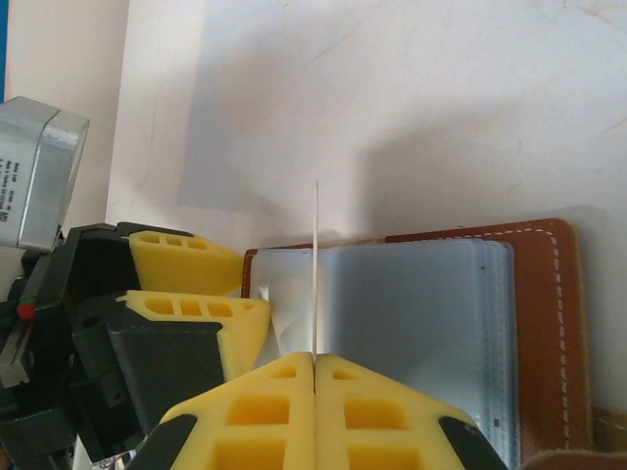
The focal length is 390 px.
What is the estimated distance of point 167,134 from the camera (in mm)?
349

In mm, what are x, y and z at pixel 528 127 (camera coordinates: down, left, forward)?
(-28, -56, 99)

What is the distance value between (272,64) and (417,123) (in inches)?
4.33

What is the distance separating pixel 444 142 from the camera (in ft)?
0.391

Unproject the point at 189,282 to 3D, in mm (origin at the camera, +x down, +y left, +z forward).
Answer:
(25, 64, 203)

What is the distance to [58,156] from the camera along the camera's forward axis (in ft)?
0.406

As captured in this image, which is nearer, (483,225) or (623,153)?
(623,153)

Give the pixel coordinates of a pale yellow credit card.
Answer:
(315, 264)

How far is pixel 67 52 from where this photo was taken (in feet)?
1.709

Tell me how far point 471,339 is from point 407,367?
2.5cm

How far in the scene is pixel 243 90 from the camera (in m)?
0.231

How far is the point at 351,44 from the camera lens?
15.6 cm

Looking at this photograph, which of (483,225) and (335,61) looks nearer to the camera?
(483,225)

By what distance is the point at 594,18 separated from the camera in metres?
0.089

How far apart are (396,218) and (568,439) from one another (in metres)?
0.075

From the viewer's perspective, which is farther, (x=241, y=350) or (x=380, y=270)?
(x=241, y=350)

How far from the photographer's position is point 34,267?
0.153 meters

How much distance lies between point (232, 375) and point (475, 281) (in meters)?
0.099
